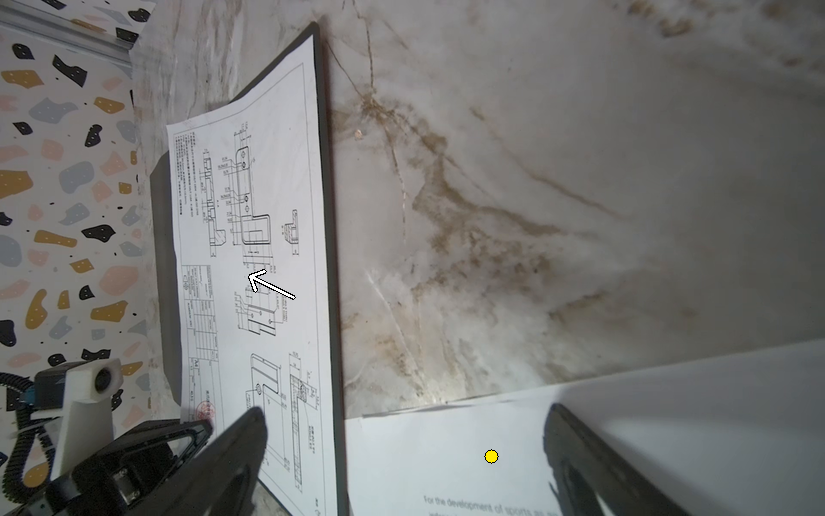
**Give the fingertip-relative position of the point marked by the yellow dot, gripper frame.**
33 millimeters to the right, 27 millimeters down and 4 millimeters forward

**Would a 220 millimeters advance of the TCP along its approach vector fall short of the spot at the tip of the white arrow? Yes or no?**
no

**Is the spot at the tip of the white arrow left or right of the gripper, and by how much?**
126 millimeters to the left

